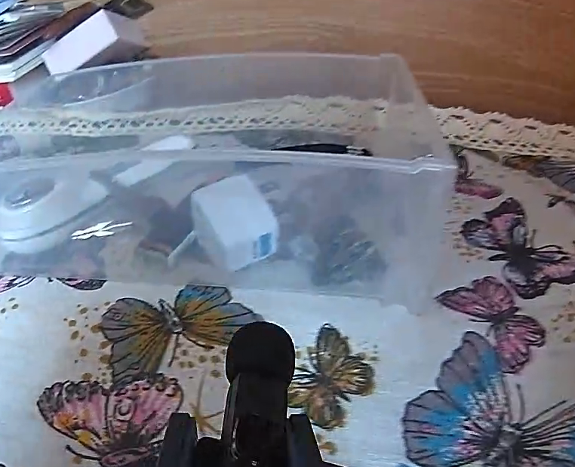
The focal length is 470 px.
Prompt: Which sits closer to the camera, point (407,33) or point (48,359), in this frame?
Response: Point (48,359)

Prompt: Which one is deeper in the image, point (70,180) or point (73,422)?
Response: Point (70,180)

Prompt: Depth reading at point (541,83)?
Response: Approx. 38.5 cm

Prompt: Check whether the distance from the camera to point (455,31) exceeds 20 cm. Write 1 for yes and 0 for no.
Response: 1

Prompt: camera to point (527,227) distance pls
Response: Approx. 25.6 cm

